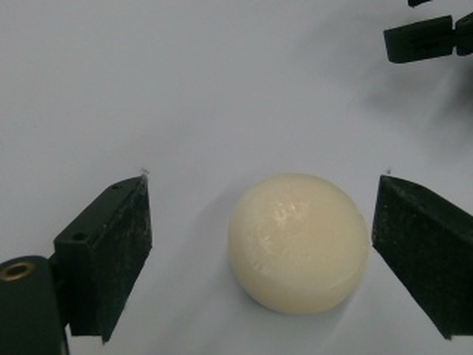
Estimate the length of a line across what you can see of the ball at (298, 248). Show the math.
Real span ≈ 6.5 cm
Opposite edges: (298, 173), (298, 312)
Span in pixels = 312 - 173 = 139 px
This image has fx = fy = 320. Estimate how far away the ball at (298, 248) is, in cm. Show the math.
Depth = focal length * real span / span in pixels = 320 * 6.5 / 139 = 15.0 cm
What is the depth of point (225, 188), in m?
0.194
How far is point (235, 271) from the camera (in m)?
0.147
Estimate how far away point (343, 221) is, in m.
0.146
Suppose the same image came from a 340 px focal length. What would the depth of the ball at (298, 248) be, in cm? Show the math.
Depth = focal length * real span / span in pixels = 340 * 6.5 / 139 = 15.9 cm
